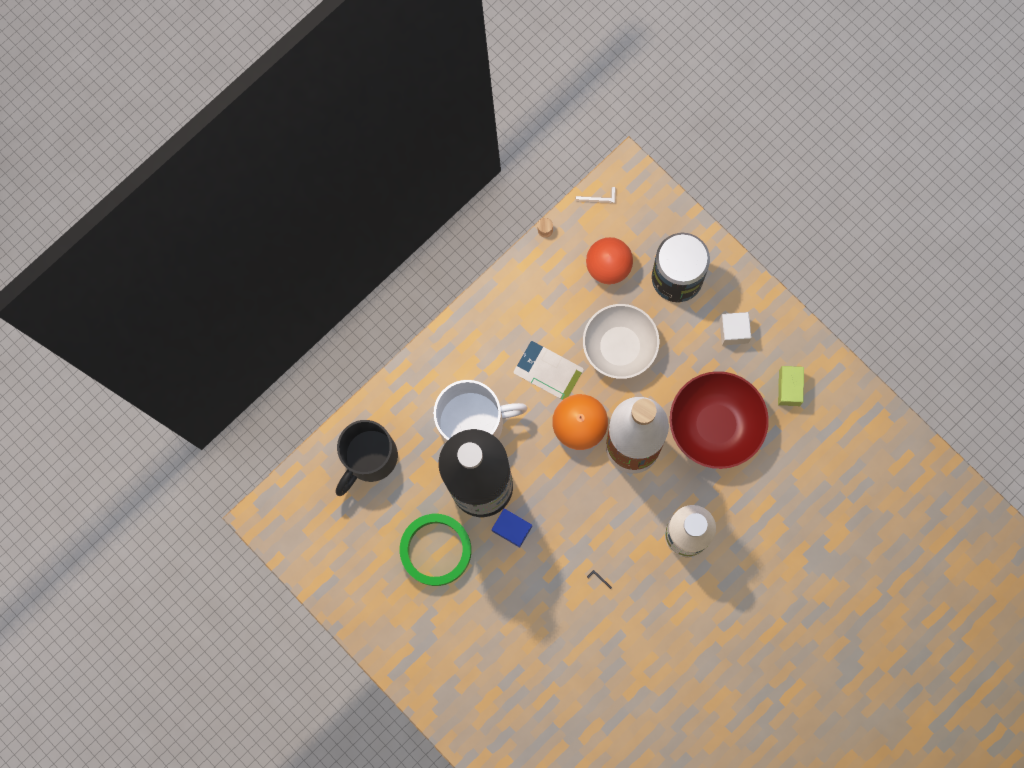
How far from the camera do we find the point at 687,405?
223.8 cm

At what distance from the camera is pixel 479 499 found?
2.02 m

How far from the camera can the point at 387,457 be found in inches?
85.32

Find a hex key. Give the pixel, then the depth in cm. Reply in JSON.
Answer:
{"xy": [599, 199], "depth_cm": 230.5}

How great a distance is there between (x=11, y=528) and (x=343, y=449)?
1.21 meters

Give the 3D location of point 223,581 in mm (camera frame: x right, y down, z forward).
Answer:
(-563, 386, 3115)

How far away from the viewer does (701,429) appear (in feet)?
7.35

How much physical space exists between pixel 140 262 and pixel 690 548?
0.85 meters

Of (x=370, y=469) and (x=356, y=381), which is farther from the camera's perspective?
(x=356, y=381)

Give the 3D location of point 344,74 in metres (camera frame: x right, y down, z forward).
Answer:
(-0.237, -0.438, 2.259)

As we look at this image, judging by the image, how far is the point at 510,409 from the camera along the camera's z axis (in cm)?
218.2

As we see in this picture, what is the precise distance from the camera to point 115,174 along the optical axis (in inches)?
128.97

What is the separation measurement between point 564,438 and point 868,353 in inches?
45.88

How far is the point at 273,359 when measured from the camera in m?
3.06

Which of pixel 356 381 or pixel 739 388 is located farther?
pixel 356 381

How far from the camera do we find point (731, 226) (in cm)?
321.8

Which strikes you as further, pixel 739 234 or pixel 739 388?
pixel 739 234

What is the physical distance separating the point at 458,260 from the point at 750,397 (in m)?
1.12
